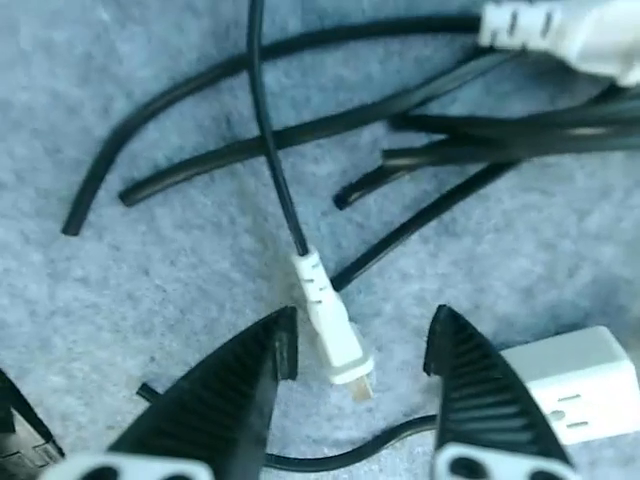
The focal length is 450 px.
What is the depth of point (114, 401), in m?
0.168
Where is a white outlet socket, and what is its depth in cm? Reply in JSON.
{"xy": [570, 386], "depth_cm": 14.3}
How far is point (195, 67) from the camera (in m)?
0.126
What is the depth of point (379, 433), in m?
0.176
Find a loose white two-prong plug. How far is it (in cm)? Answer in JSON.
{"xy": [330, 321], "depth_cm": 14.2}
